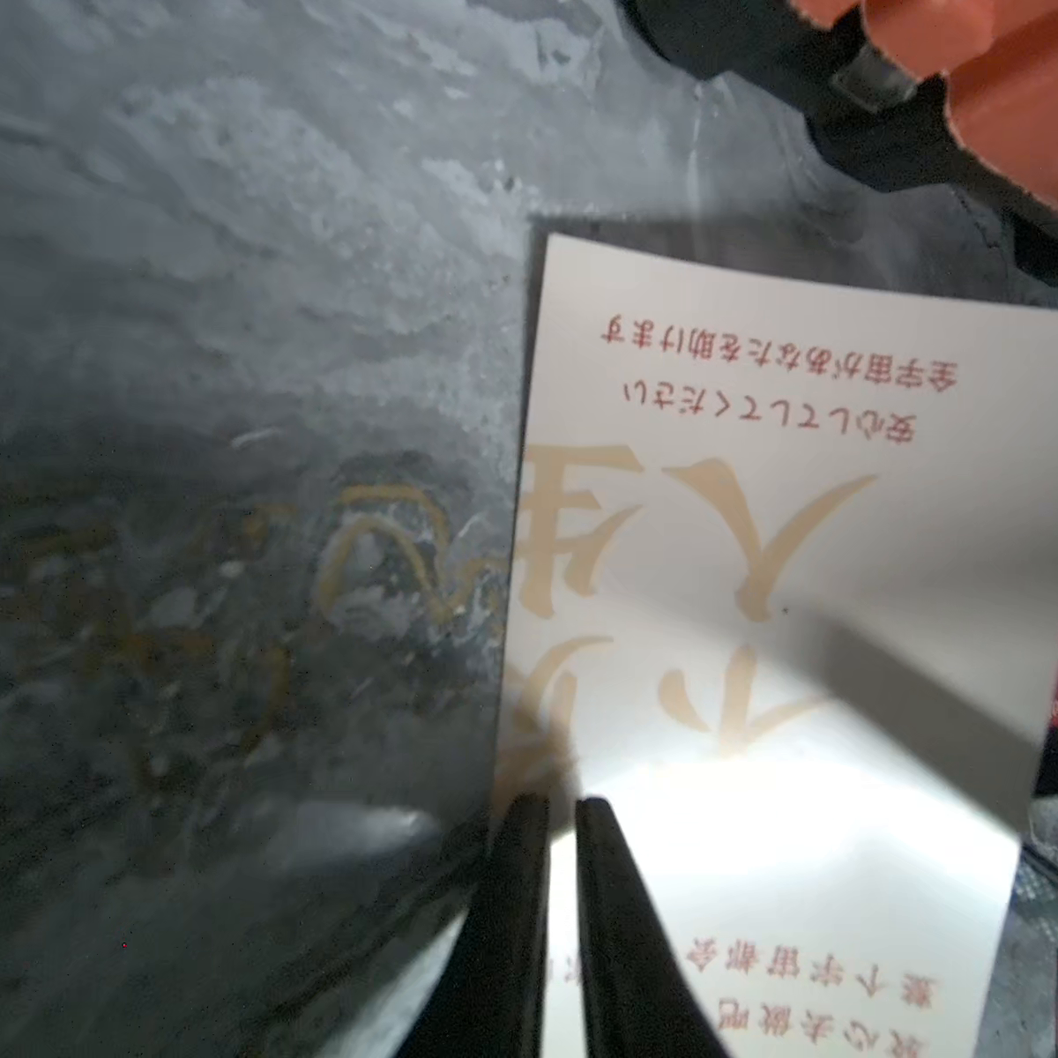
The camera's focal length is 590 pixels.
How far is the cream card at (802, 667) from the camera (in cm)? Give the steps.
Physical size ≈ 9.0 cm
Endpoints: (508, 625), (1050, 704)
Apparent size = √((1050 − 508)² + (704 − 625)²) = 548 px
Depth = focal length × physical size / apparent size = 590 × 9.0 / 548 = 9.7 cm
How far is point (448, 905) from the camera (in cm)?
8.8
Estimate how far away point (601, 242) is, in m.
0.098
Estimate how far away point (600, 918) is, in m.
0.069
